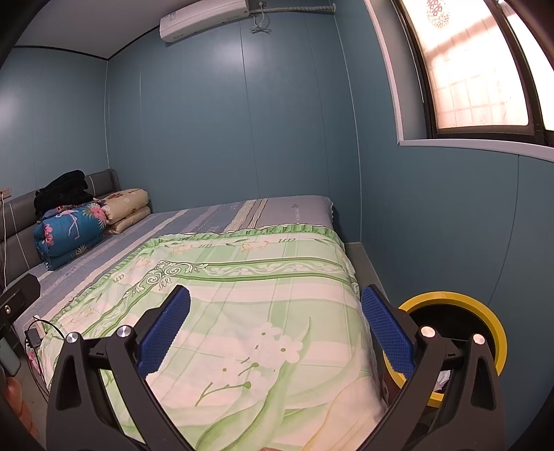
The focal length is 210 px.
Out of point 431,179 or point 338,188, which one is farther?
point 338,188

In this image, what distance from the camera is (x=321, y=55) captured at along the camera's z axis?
51.85 inches

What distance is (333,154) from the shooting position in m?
1.60

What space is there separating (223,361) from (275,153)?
1.58 meters

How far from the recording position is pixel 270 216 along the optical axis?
1.26 meters

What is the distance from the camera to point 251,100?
1.54 metres

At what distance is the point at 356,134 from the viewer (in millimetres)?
1511

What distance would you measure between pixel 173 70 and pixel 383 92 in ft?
6.19

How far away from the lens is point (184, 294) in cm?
10.5

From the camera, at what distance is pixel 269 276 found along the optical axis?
1.906ft

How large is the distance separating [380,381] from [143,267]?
0.88 m

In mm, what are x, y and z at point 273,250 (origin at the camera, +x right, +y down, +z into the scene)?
(-14, 86, 725)

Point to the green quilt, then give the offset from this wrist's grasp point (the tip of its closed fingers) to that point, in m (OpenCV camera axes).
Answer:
(242,305), offset (-0.086, 0.160, 0.361)

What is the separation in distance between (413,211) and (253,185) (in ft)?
4.34

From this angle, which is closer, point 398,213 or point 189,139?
point 398,213

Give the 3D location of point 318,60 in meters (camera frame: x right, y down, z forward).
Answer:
(0.336, -1.345, 1.341)

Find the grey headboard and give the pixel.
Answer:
[17, 239]

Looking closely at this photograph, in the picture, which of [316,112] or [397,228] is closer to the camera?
[397,228]

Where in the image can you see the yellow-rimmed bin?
(485, 312)

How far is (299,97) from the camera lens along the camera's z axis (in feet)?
4.87

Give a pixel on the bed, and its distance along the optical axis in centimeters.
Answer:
[221,215], 148.7 centimeters
